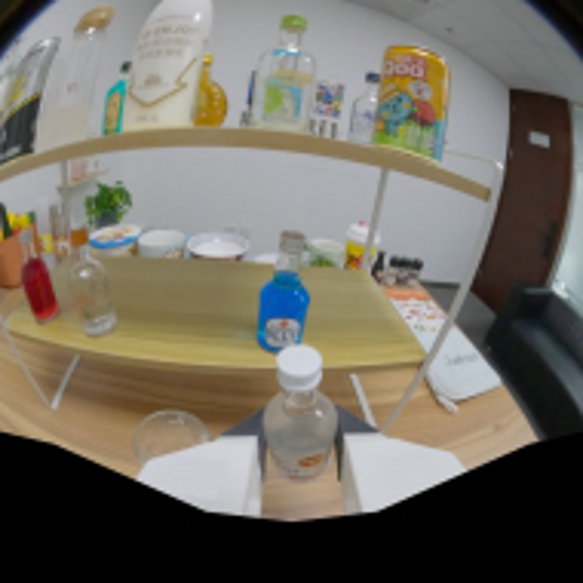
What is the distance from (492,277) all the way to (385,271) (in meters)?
2.457

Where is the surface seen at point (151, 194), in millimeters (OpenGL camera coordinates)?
(-1062, 725, -1744)

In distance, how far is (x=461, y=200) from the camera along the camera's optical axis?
2.083 m

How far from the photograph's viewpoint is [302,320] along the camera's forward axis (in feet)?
0.700

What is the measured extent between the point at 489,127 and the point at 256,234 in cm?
256.6

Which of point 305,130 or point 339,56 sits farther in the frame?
point 339,56

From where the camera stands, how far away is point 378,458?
2.86 inches

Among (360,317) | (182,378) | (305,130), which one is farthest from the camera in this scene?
(182,378)

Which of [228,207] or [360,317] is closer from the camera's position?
[360,317]

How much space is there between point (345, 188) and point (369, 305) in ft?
6.025

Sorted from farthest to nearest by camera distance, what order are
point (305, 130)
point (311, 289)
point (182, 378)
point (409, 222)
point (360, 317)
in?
point (409, 222)
point (182, 378)
point (311, 289)
point (360, 317)
point (305, 130)

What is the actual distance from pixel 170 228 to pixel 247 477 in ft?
7.011

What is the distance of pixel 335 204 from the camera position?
6.524 ft

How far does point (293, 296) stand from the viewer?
0.654 feet

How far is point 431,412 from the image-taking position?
1.174 feet

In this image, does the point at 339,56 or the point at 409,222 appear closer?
the point at 339,56

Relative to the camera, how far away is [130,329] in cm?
21.8

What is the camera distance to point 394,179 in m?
1.928

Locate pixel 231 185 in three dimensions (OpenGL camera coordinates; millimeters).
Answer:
(-437, 768, -1814)

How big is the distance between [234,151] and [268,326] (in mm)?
1832

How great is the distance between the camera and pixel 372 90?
0.698ft

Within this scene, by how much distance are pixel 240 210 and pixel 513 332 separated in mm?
2162

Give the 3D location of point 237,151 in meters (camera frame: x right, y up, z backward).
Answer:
(-0.382, 0.985, -1.689)
